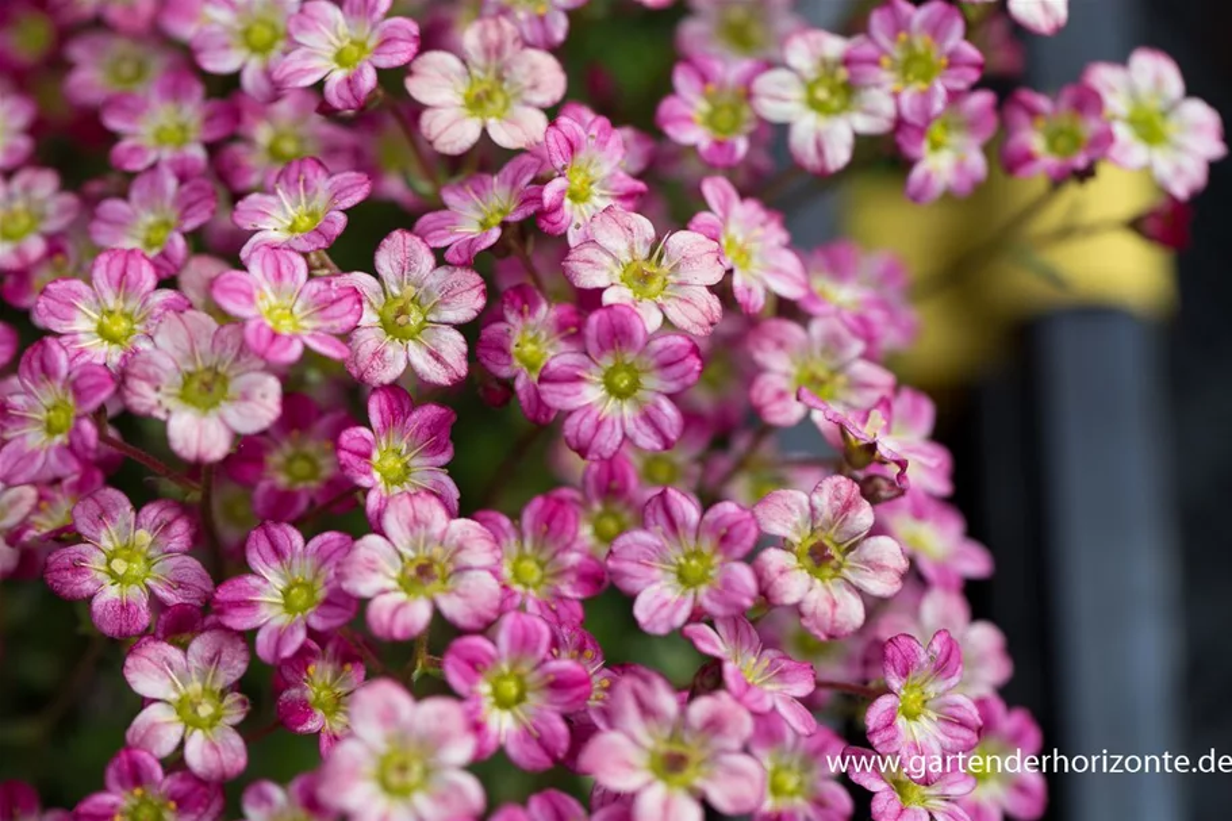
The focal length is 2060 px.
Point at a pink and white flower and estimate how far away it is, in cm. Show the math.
Location: (127, 561)
Endpoints: (48, 559), (204, 568)
Apparent size = sqrt((204 - 48)^2 + (568 - 559)^2) = 156 px
Actual size ≈ 1.5 cm
Depth = focal length * actual size / apparent size = 2060 * 1.5 / 156 = 19.8 cm
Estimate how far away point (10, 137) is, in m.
0.228
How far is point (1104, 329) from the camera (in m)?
0.267
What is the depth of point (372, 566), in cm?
18.6
